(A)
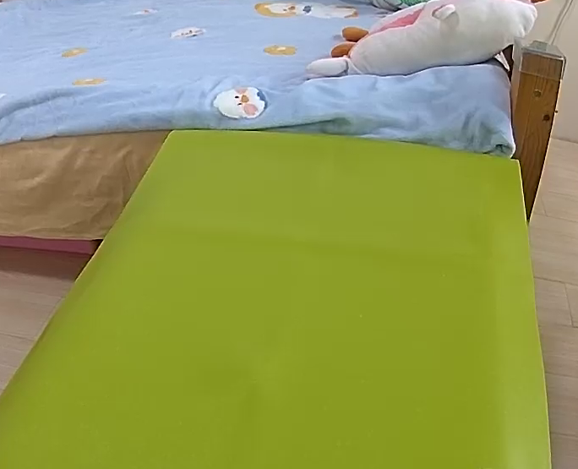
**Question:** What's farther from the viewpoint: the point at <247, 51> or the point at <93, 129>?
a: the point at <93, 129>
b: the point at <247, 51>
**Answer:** b

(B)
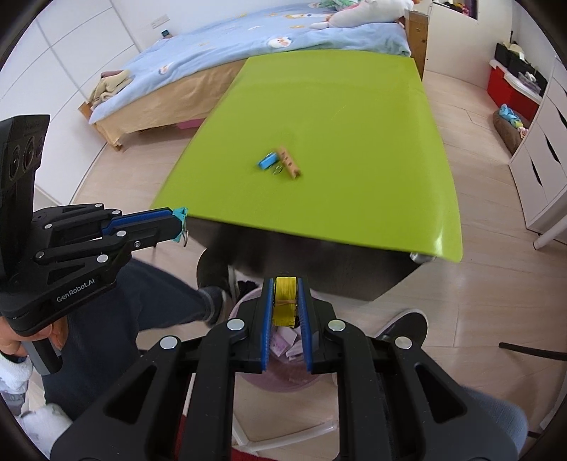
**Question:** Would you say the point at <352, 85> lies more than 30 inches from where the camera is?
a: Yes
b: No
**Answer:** b

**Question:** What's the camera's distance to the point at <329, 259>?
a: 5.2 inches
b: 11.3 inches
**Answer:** b

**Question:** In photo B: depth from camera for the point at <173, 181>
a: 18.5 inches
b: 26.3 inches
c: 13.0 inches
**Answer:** c

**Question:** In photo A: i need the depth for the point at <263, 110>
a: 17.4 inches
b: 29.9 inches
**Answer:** b

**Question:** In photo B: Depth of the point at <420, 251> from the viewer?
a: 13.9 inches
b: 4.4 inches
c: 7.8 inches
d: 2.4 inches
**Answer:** c

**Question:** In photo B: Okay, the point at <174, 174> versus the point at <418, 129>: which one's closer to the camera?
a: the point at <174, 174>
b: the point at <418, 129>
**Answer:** b

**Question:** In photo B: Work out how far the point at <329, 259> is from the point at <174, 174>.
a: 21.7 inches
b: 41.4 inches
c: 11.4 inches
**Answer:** c

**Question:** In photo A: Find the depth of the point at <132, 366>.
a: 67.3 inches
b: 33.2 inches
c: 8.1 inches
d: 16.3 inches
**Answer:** d

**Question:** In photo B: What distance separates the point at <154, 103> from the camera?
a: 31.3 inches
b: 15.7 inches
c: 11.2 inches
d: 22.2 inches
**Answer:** a

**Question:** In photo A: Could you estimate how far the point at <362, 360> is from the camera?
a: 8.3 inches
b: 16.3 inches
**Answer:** b

